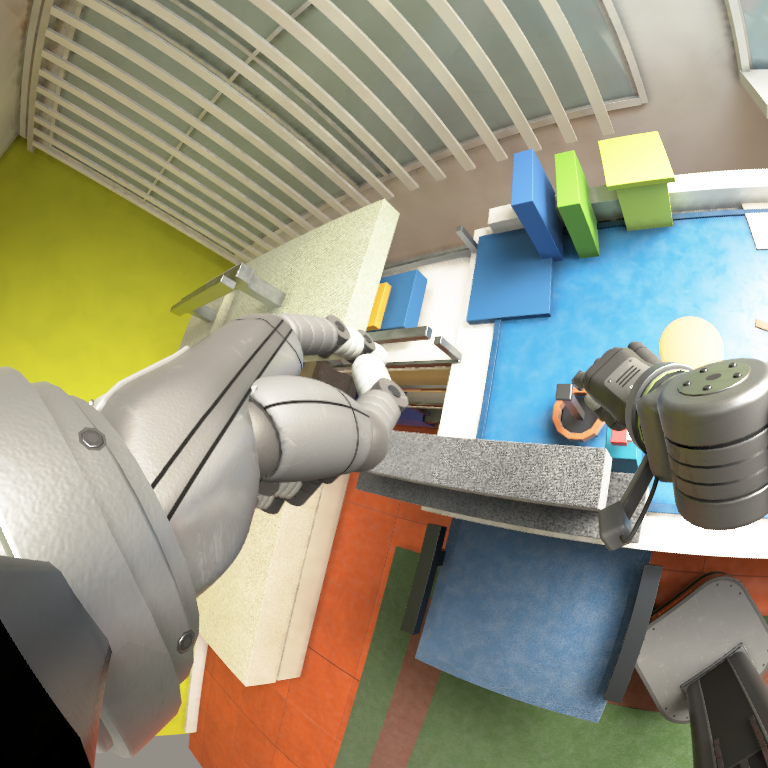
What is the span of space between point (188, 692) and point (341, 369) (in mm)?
3470

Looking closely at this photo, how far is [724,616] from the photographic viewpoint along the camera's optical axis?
26.85 inches

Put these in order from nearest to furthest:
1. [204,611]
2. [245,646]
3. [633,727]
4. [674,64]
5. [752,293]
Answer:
[752,293], [674,64], [633,727], [245,646], [204,611]

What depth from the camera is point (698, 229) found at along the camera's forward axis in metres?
0.708

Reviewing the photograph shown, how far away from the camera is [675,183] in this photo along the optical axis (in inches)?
28.08

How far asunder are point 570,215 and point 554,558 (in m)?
0.896

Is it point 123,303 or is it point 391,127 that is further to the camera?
point 123,303

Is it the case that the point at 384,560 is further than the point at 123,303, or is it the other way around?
the point at 123,303

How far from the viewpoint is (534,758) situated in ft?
3.132

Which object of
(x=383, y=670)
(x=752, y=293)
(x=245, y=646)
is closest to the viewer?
(x=752, y=293)

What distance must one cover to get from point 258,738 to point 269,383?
131.18 inches

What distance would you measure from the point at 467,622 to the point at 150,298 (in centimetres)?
284.2

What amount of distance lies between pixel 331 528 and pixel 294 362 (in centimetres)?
223.6

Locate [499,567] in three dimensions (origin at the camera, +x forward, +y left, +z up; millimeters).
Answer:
(982, -335, -532)

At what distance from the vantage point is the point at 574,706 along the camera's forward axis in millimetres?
663

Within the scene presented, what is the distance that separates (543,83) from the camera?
93.5cm

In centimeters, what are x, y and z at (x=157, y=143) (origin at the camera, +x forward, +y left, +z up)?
(152.0, 123.0, 130.6)

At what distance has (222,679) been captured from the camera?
2.323m

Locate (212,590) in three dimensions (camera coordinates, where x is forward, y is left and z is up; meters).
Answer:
(2.114, 1.150, -1.384)

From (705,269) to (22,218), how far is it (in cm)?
354.7

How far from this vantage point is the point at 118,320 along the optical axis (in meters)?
2.266

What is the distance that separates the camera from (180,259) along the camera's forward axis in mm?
2612

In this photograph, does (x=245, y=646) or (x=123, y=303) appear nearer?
(x=245, y=646)
